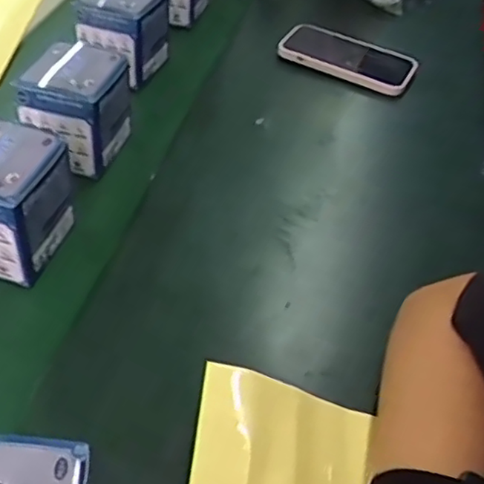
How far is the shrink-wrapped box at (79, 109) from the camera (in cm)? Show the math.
Edges: (80, 41), (80, 175)
True size ≈ 12.6 cm
Size in the image = 175 - 41 = 134 px
Focal length ≈ 590 px
Depth = focal length * true size / size in the image = 590 * 12.6 / 134 = 55.5 cm
